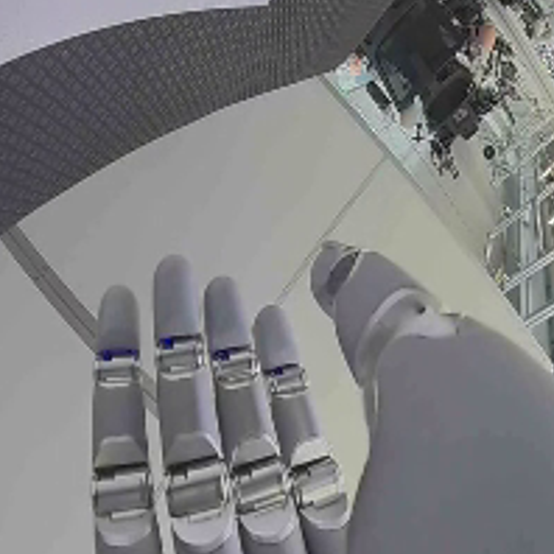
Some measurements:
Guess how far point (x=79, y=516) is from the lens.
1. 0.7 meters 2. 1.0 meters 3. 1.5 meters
2
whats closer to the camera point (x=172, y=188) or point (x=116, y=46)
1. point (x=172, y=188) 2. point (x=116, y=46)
2
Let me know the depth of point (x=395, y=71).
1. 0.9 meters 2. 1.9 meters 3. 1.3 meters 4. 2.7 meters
2
